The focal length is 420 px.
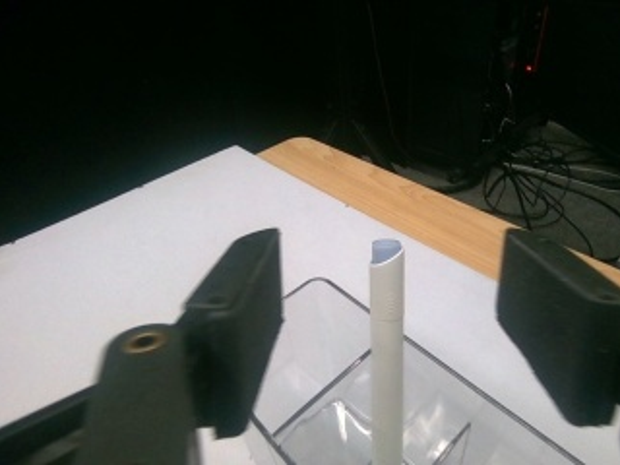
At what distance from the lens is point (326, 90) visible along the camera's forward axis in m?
1.366

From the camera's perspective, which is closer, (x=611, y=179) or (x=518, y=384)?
(x=518, y=384)

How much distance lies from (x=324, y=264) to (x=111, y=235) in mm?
212

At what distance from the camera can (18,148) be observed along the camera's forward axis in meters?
0.683

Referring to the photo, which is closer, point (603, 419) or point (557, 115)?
point (603, 419)

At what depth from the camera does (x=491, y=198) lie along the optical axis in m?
1.609

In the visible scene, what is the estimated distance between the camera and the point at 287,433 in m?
0.148

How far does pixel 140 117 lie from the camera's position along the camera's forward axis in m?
0.837

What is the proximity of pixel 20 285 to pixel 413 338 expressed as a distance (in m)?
0.325

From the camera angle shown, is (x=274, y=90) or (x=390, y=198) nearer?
(x=390, y=198)

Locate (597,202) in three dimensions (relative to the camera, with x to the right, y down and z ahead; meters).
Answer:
(1.101, -0.115, 1.516)

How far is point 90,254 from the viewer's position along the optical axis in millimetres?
397

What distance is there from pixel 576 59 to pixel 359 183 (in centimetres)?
161.6

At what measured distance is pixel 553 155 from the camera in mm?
1783

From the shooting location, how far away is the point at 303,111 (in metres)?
1.289

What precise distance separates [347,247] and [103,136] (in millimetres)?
609

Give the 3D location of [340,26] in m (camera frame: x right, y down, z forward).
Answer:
(0.092, -0.624, 1.265)

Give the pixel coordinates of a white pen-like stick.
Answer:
(386, 347)
